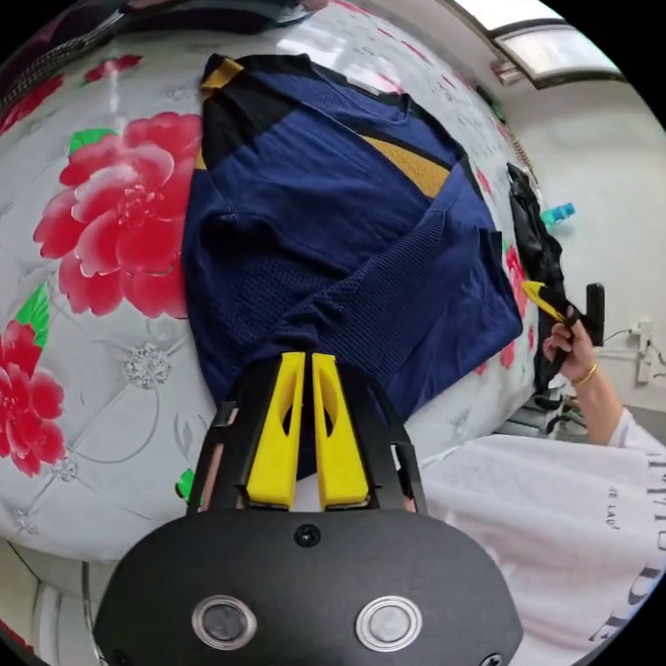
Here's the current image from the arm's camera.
Give me the range from the camera to the surface at (x=138, y=332).
=> 112 mm
How far does the surface at (x=297, y=243) lie from the point of view of this shot?
=> 161 mm
What distance separates the surface at (x=246, y=301) from the camera?
=> 143 mm
Depth estimate for the surface at (x=248, y=460), please.
=> 63 mm
Depth of the surface at (x=473, y=353) from the viewer?
=> 275 mm
closest to cam between the surface at (x=417, y=364) and the surface at (x=249, y=458)?
=> The surface at (x=249, y=458)
